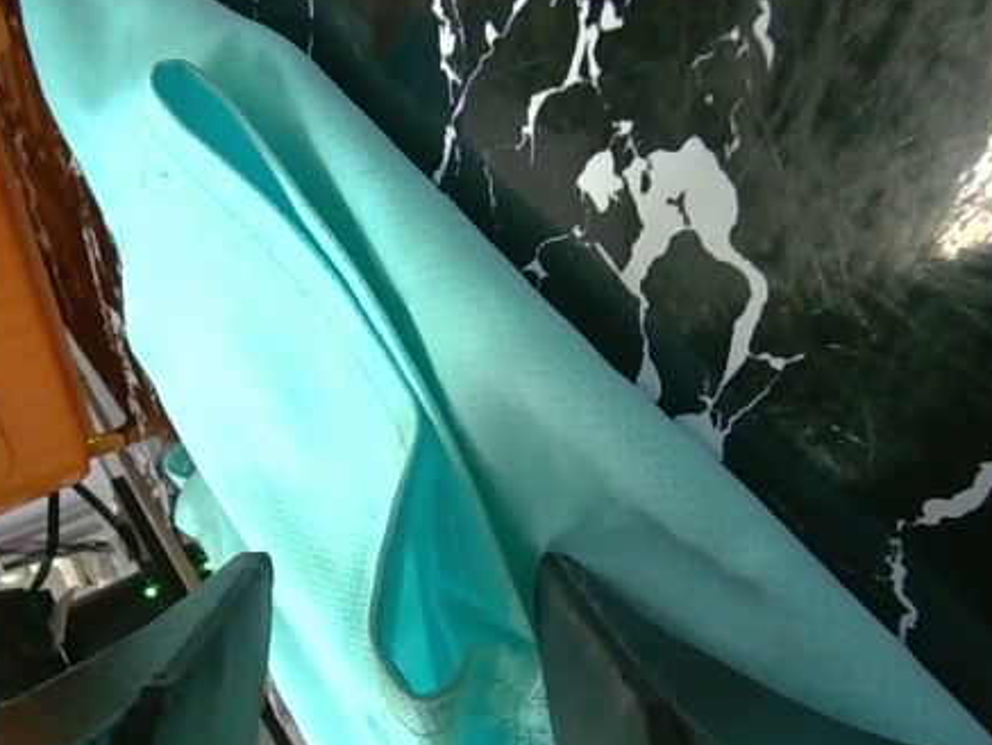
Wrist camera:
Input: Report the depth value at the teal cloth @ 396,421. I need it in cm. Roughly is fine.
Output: 14 cm
